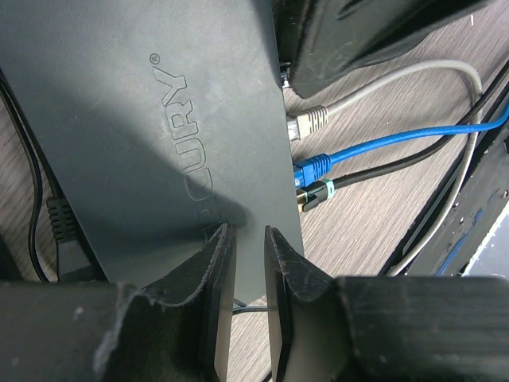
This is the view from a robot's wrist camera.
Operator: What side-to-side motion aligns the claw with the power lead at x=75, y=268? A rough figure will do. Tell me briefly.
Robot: Estimate: 68 millimeters to the left.
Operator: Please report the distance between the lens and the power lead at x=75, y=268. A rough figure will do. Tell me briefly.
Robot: 122 millimeters.
